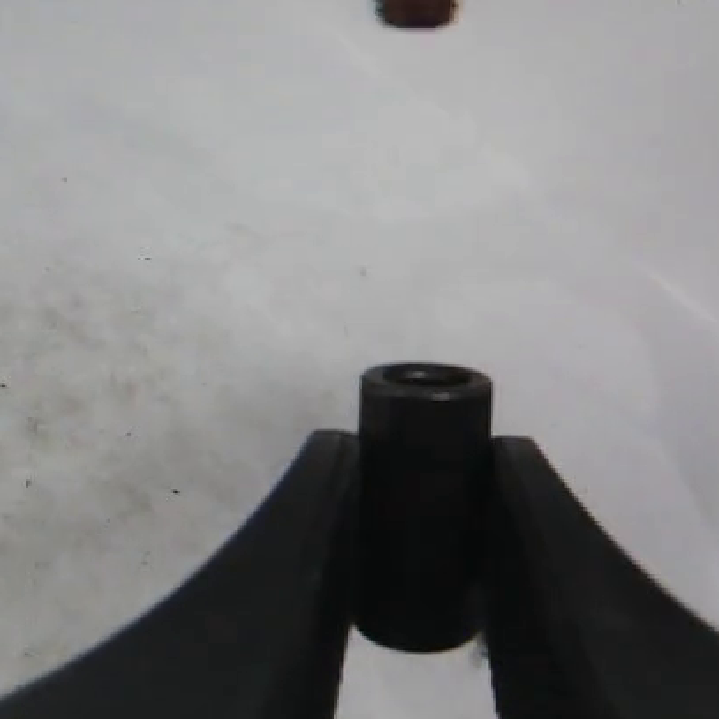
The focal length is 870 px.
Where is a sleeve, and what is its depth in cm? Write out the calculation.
Pixel: (424, 523)
Opposite edges: (423, 651), (425, 363)
Size in pixels = √((425 - 423)² + (651 - 363)²) = 288 px
True size ≈ 3.5 cm
Depth = focal length × true size / size in pixels = 870 × 3.5 / 288 = 10.6 cm
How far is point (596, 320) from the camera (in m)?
0.602
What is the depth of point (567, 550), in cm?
8.6
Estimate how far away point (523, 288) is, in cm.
58.5
